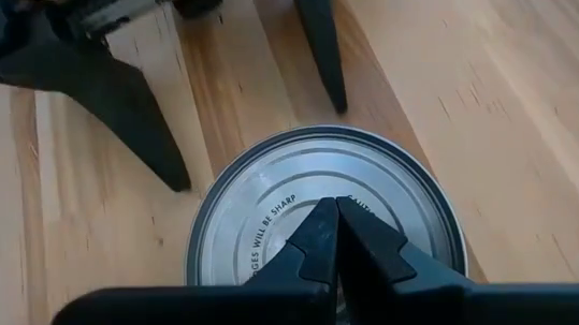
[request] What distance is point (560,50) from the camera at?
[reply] It's roughly 0.13 metres from the lens.
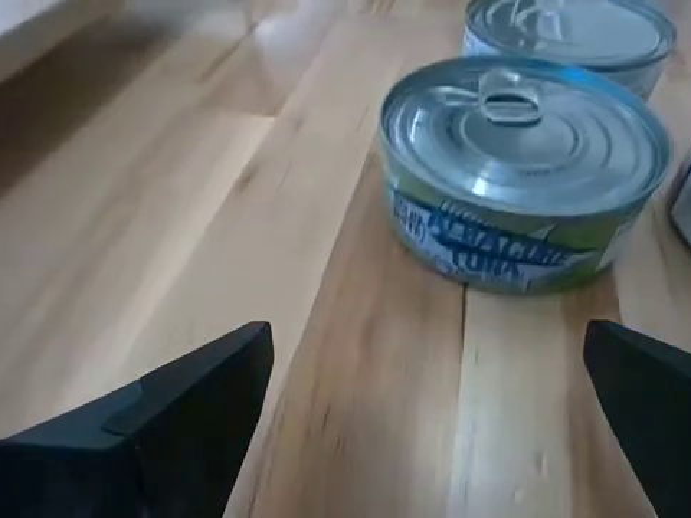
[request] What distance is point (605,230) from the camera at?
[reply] It's roughly 0.11 metres from the lens.
